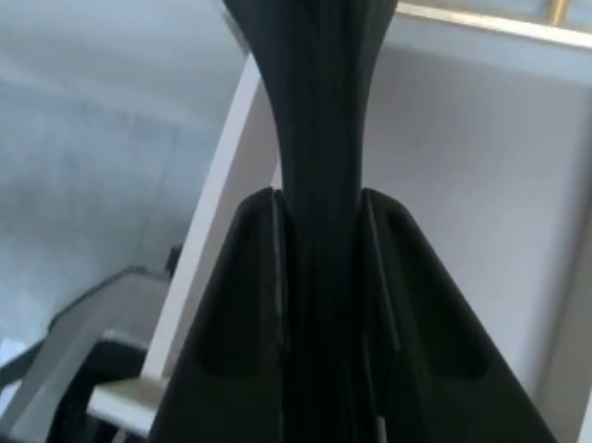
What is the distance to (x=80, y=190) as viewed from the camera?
1128mm

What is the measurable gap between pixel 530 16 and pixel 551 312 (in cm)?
31.5

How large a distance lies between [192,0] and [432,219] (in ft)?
1.07

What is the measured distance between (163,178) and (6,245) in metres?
0.38

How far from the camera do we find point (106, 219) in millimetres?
1114

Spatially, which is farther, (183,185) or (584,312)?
(183,185)

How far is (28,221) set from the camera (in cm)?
114.5

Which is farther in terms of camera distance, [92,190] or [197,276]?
[92,190]

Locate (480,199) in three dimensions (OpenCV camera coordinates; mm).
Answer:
(193, -23, 593)

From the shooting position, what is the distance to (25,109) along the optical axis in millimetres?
1162

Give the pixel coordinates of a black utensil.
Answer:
(308,16)

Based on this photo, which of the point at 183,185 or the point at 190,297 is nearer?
the point at 190,297

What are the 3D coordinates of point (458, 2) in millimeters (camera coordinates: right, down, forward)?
(101, -137, 352)

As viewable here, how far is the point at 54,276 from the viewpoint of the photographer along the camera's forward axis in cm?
112.7

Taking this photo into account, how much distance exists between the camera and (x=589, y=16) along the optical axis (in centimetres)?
32.9

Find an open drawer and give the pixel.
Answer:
(508,207)

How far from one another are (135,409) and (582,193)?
1.499 ft

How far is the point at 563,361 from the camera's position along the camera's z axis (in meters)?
0.51

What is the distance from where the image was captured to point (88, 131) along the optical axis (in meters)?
1.13
